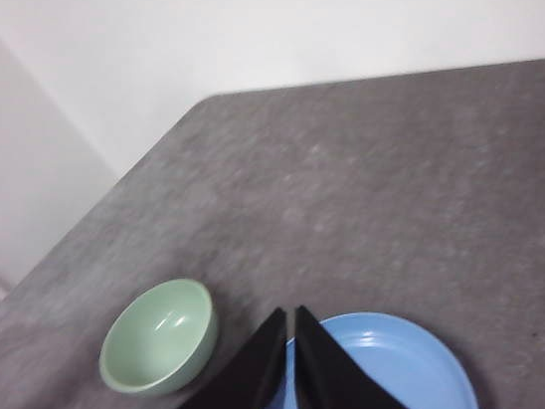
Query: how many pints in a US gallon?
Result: There are 8 pints in a US gallon.
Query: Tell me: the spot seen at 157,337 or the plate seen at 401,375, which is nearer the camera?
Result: The plate.
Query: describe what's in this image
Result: A pale green bowl and a light blue plate sit on a mottled dark grey surface against a white wall, with dark gripper fingers at the bottom edge.
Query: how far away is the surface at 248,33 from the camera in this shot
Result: ~886 millimeters.
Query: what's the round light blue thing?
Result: a plate
